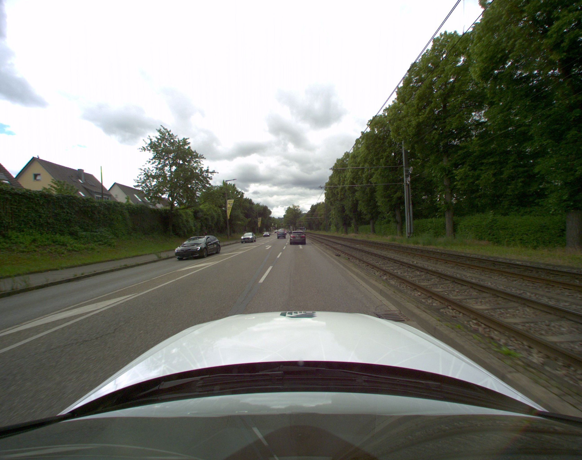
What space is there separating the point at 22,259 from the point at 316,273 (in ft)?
45.7

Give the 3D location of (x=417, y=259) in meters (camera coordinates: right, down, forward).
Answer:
(6.04, 1.49, 10.75)

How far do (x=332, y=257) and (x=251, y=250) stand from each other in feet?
27.3

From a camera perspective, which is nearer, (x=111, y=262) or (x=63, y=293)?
(x=63, y=293)

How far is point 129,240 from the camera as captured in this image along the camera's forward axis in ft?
61.3

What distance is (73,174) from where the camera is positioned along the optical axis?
38.9 metres

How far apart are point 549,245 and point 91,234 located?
28.1 meters

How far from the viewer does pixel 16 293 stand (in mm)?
6635

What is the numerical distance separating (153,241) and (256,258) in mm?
14944

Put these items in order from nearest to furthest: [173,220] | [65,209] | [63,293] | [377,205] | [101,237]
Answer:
[63,293] < [65,209] < [101,237] < [173,220] < [377,205]

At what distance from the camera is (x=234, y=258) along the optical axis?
41.2 ft

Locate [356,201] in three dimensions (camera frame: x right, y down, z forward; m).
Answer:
(10.88, -4.77, 38.64)

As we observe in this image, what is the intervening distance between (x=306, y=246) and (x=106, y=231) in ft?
52.5

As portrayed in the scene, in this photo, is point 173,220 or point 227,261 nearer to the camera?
point 227,261

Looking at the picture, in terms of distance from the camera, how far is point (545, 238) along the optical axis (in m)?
11.1

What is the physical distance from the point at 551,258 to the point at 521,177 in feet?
25.6

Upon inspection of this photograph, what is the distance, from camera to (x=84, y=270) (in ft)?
32.7

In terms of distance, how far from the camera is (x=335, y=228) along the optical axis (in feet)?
200

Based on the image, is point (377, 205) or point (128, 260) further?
point (377, 205)

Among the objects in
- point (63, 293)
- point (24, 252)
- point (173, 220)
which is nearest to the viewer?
point (63, 293)

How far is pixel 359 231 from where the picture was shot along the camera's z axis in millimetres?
40648

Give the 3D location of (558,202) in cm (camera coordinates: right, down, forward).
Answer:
(1183, -118, 976)

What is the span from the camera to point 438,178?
764 inches
